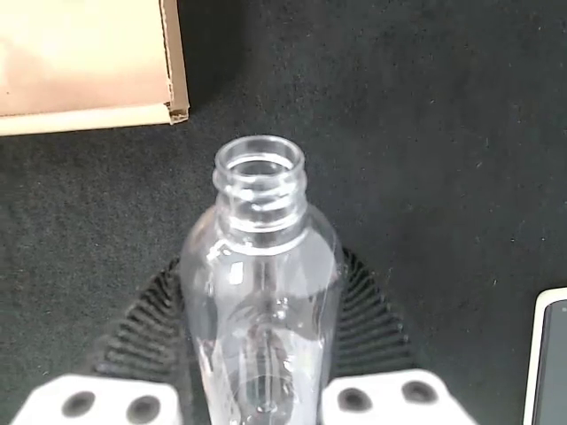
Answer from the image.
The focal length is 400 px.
| camera-nearest of pixel (36, 117) and pixel (516, 213) | Pixel (36, 117). |
| camera-nearest of pixel (113, 236) and pixel (503, 363) | Pixel (113, 236). |
| pixel (411, 241) distance from viewpoint | 8.9 inches. |
| true distance pixel (438, 65) to pixel (503, 363) | 7.4 inches. |
